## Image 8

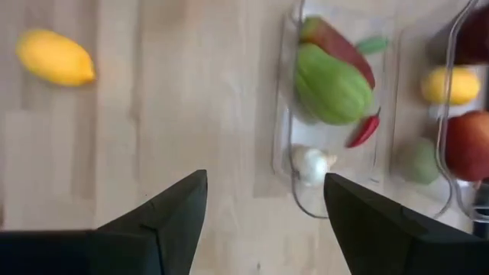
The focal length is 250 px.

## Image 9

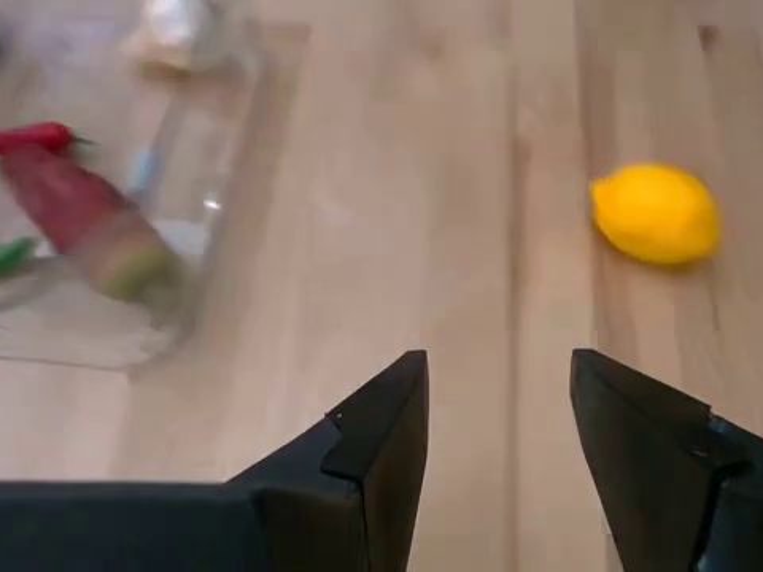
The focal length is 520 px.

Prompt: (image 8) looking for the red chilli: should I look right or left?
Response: right

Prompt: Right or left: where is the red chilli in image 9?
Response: left

